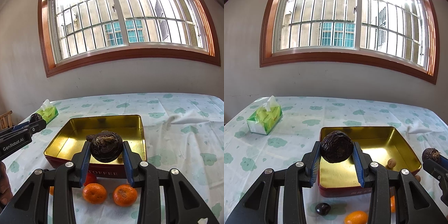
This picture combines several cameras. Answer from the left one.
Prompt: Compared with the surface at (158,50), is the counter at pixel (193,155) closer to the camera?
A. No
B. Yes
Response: B.

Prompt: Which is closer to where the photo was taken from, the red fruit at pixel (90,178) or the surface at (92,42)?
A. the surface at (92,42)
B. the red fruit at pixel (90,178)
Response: B.

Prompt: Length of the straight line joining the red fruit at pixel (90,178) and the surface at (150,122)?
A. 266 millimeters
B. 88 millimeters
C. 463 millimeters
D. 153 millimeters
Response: A.

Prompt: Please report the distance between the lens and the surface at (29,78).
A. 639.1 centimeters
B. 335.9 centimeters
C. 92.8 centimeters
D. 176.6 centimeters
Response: C.

